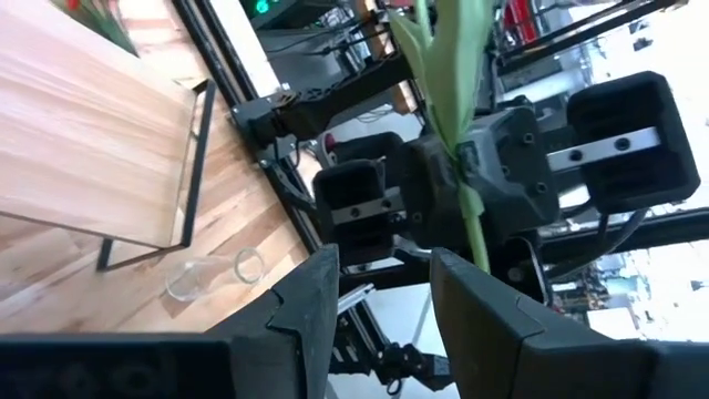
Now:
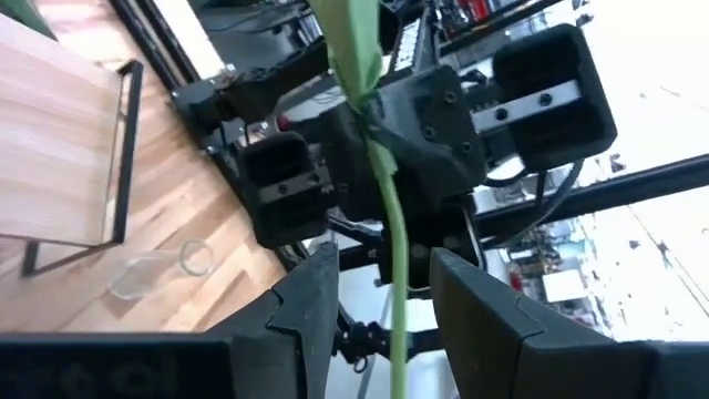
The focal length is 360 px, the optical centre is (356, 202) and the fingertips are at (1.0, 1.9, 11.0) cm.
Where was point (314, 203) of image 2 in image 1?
[381, 227]
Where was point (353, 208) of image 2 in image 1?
[426, 238]
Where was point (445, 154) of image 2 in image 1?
[520, 193]
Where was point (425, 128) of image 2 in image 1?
[502, 167]
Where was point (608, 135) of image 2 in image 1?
[691, 183]
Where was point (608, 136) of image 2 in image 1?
[691, 184]
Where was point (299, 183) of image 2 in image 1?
[372, 208]
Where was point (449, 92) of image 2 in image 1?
[528, 134]
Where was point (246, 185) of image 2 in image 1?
[319, 205]
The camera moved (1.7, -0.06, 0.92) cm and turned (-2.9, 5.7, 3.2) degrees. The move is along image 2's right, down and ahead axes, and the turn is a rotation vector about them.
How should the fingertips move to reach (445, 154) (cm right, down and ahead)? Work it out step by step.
Same point in image 1: (520, 193)
Lens distortion: small
With the camera's turn undone = (520, 193) rotated by (2.9, -5.7, -3.2) degrees = (478, 168)
Parallax in x = 478 - 445 = 33 px
Pixels from centre = 478 - 356 = 122 px
Depth = (focal length * move right - pixels from centre * move ahead) / parallax = (360 * 1.7 - 122 * 0.92) / 33 = (612 - 112.24) / 33 = 499.76 / 33 = 15.1 cm
Right of the camera = (x - centre x) * depth / focal length = (445 - 356) * 15.1 / 360 = 3.7 cm
Down from the camera = (y - centre y) * depth / focal length = (154 - 202) * 15.1 / 360 = -2.0 cm
Offset = (right, down, depth) - fingertips = (3.7, -2.0, 15.1) - (1.0, 1.9, 11.0) = (2.7, -3.9, 4.1) cm
Would closing now pinch that exact spot? no
